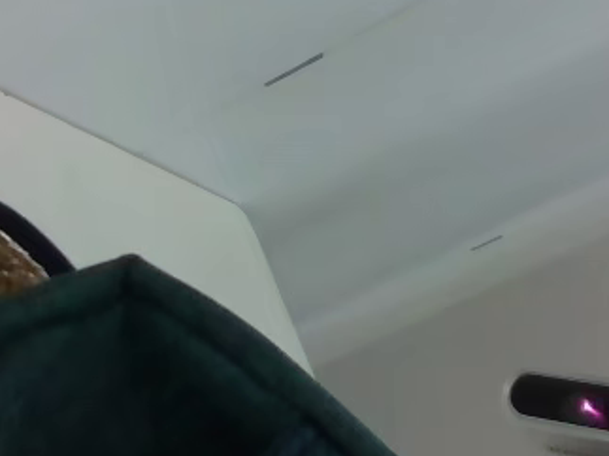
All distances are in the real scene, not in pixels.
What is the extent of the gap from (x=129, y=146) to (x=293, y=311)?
24.18 inches

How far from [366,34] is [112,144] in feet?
0.60

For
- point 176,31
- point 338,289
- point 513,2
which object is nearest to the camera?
point 176,31

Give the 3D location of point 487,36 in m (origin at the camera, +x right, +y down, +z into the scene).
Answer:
(0.126, -0.132, 0.801)

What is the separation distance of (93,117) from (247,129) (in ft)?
0.45

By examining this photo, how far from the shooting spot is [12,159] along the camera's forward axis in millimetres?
611

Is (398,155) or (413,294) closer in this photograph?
(398,155)

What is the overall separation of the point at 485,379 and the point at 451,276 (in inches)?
8.03

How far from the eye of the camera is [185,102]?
2.396ft

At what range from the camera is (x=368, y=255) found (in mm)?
1244

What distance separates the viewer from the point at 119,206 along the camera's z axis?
2.375 ft

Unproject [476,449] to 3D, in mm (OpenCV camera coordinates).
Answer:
(234, 303, 1589)

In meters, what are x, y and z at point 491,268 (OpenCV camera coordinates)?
(0.241, 0.053, 1.502)

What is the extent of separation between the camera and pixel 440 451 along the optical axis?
1.60m

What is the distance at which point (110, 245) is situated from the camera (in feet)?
2.25

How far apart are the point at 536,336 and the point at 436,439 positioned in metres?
0.20

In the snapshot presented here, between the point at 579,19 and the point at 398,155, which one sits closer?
the point at 579,19

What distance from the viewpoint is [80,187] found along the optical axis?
2.225ft

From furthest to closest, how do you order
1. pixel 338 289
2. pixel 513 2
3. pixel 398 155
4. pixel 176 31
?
pixel 338 289 > pixel 398 155 > pixel 513 2 > pixel 176 31

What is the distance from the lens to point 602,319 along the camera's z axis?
157.3cm

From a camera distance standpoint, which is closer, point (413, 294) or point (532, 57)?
point (532, 57)

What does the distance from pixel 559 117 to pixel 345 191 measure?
0.658 feet

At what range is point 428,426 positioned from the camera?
160.4 cm
